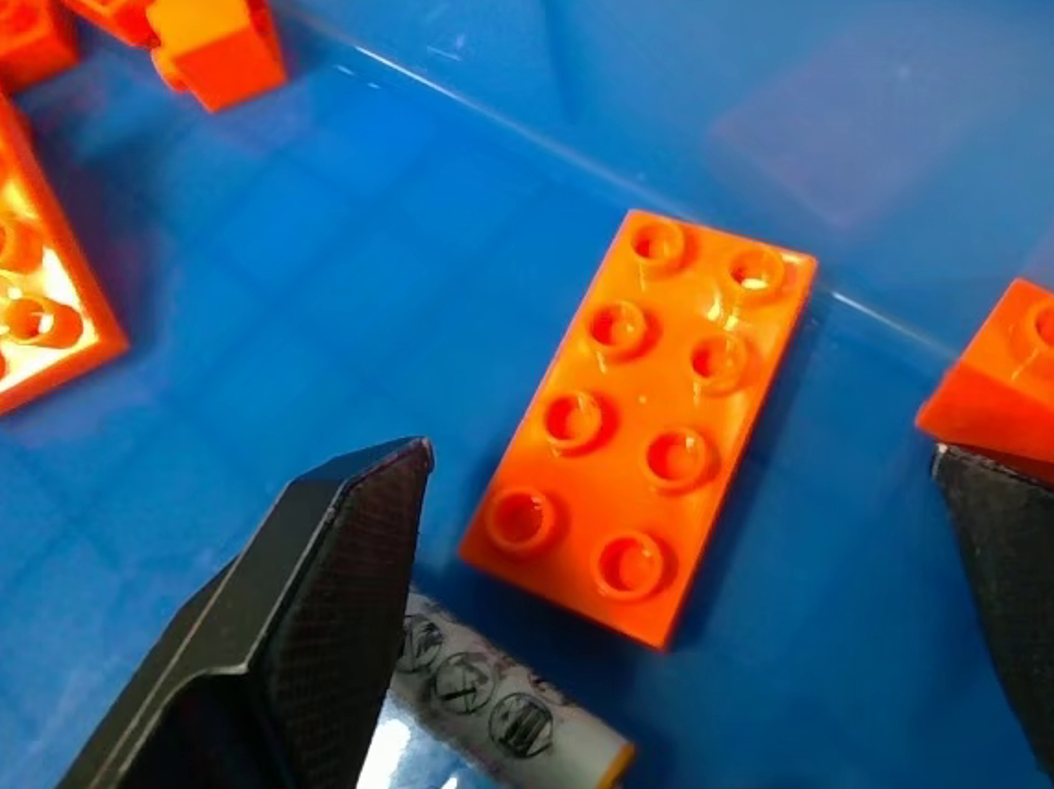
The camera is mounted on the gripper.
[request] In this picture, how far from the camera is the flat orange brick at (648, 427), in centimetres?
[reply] 10.3 centimetres
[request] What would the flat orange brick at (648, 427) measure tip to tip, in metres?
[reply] 0.061 metres
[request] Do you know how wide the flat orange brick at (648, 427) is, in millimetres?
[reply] 30 millimetres
